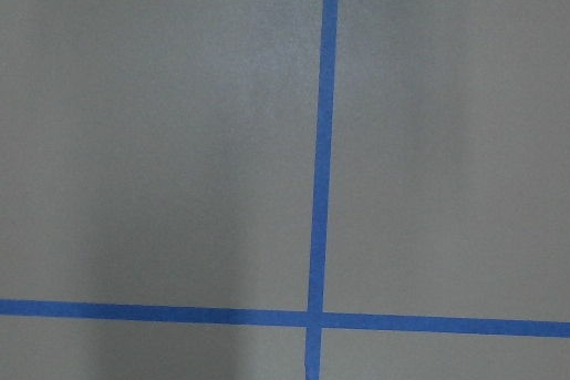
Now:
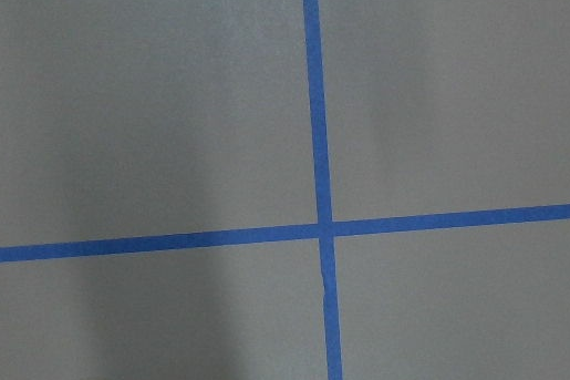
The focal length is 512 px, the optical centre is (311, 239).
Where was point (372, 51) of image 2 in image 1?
[382, 144]
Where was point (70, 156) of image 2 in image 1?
[63, 213]
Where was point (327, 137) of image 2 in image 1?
[327, 224]
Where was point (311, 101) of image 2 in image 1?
[315, 186]
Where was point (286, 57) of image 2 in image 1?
[294, 140]
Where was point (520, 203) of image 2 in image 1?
[522, 315]
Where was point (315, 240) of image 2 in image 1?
[303, 329]
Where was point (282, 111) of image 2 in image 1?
[285, 193]
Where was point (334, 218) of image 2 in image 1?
[325, 309]
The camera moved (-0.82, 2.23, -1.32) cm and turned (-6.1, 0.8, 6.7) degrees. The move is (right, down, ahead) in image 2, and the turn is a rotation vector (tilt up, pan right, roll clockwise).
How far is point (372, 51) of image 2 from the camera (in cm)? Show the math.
In image 1: (382, 144)
Lens distortion: small
Corrected for the turn = (382, 144) rotated by (6.1, -0.8, -6.7) degrees = (361, 79)
Parallax in y = 79 - 51 = 28 px
Pixels from centre = 79 - 239 = -160 px
Depth = (focal length * move down - pixels from centre * move ahead) / parallax = (512 * 2.23 - (-160) * (-1.32)) / 28 = (1141.76 - 211.2) / 28 = 930.56 / 28 = 33.2 cm
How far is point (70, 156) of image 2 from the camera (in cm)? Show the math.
In image 1: (63, 213)
Lens distortion: small
Corrected for the turn = (63, 213) rotated by (6.1, -0.8, -6.7) degrees = (47, 188)
Parallax in y = 188 - 156 = 32 px
Pixels from centre = 188 - 239 = -51 px
Depth = (focal length * move down - pixels from centre * move ahead) / parallax = (512 * 2.23 - (-51) * (-1.32)) / 32 = (1141.76 - 67.32) / 32 = 1074.44 / 32 = 33.6 cm
